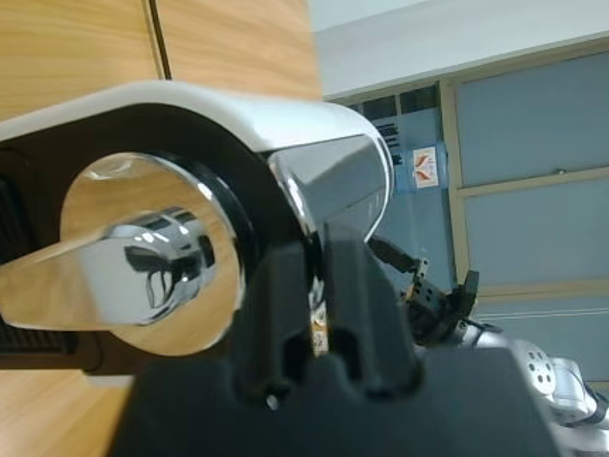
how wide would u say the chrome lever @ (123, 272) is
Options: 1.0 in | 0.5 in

1.0 in

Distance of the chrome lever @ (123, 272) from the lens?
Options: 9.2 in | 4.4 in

4.4 in

